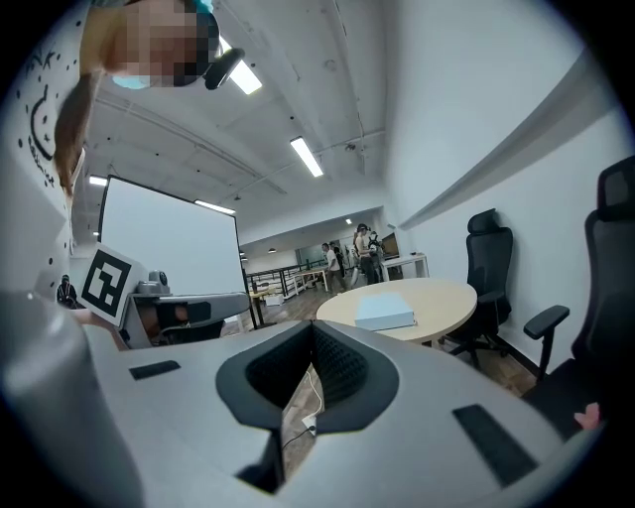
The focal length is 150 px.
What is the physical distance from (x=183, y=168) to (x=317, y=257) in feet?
16.16

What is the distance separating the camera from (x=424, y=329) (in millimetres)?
441

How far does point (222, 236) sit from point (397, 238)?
145.88 inches

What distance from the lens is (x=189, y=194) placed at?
355.7 centimetres

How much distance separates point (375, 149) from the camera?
105.50 inches

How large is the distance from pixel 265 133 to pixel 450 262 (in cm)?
354.2

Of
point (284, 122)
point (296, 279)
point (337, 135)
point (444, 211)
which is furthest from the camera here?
point (296, 279)

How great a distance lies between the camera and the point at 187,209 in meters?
0.98

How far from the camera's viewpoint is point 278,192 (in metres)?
4.66

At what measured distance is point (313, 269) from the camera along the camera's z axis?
527.1 cm

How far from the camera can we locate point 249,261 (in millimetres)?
5862

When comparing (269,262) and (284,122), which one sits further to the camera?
(269,262)

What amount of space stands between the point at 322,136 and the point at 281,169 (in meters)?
1.02

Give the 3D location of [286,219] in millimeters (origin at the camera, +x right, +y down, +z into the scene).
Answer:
(-851, -920, 4591)

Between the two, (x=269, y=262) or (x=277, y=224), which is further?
(x=269, y=262)

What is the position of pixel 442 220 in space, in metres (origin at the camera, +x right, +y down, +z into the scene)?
(1.650, -0.365, 1.562)

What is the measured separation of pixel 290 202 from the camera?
4.55 m

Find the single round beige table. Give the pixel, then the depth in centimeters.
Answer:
(446, 298), 61.3 centimeters
